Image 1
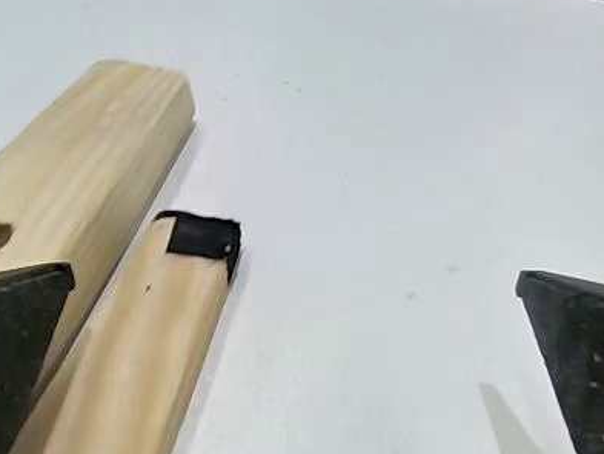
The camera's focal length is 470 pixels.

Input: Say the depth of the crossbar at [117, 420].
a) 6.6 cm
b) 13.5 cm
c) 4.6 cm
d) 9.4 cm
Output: d) 9.4 cm
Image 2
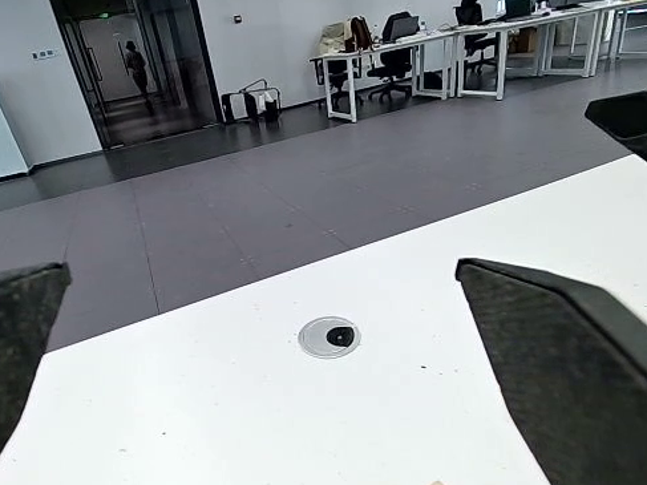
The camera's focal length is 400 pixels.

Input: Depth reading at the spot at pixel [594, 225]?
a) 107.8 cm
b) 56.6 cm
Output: b) 56.6 cm
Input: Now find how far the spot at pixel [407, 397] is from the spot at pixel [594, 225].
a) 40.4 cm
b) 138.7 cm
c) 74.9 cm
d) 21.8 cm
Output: a) 40.4 cm
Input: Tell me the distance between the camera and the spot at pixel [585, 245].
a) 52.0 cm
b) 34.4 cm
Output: a) 52.0 cm
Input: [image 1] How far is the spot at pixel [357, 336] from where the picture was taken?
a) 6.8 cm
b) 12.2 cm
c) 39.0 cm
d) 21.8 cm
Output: b) 12.2 cm
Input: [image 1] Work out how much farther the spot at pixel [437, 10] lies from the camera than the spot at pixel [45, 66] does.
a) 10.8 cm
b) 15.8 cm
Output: a) 10.8 cm
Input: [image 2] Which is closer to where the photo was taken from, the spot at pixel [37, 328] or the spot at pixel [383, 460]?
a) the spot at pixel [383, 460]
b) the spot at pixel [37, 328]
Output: b) the spot at pixel [37, 328]
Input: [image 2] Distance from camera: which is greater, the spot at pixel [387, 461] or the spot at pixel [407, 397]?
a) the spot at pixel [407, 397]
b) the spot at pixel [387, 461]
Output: a) the spot at pixel [407, 397]
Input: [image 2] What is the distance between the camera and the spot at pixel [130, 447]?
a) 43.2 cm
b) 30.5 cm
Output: b) 30.5 cm
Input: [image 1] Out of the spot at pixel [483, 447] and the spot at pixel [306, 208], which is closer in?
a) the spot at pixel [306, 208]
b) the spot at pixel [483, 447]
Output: b) the spot at pixel [483, 447]
